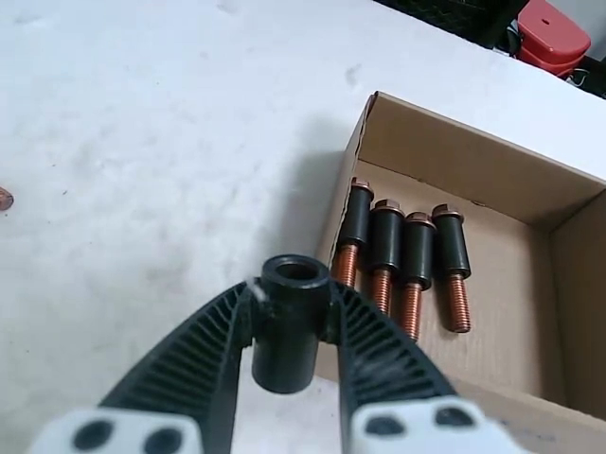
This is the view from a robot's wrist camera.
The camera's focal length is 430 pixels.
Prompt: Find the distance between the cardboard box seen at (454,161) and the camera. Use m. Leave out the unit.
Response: 0.258

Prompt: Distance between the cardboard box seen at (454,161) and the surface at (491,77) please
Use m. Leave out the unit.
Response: 0.162

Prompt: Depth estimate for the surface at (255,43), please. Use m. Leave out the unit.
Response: 0.315

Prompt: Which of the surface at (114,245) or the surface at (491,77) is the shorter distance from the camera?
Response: surface at (114,245)

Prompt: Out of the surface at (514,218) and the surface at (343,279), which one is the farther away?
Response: surface at (514,218)

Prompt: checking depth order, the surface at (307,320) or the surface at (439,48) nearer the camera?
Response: surface at (307,320)

